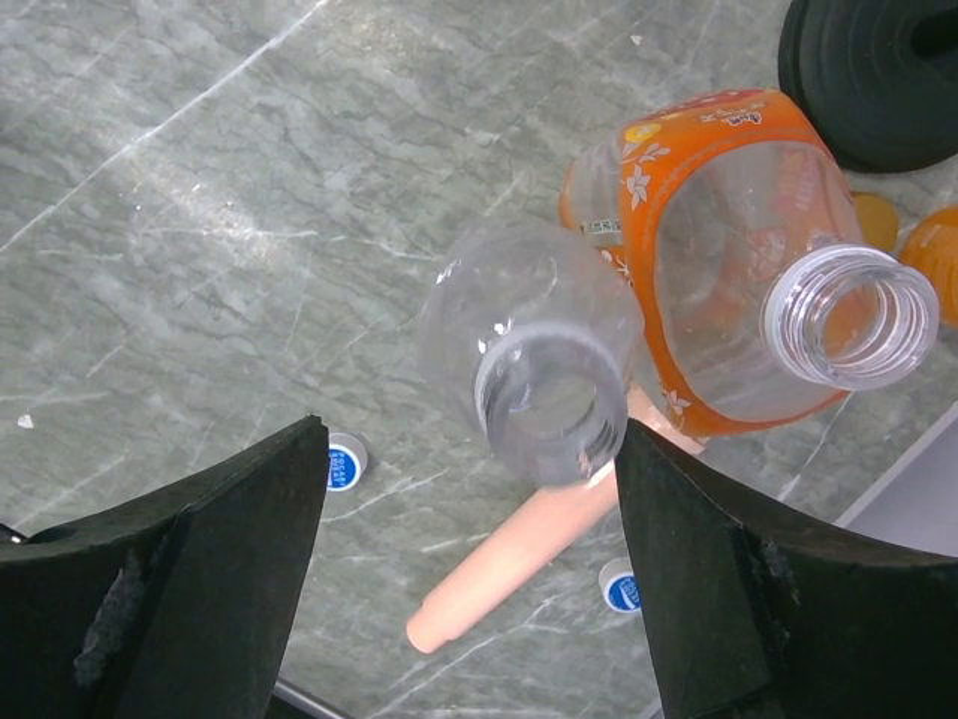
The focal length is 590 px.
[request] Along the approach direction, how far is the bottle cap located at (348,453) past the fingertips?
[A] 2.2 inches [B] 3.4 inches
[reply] [B] 3.4 inches
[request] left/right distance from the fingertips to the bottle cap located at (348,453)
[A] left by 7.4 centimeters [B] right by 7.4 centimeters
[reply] [A] left by 7.4 centimeters
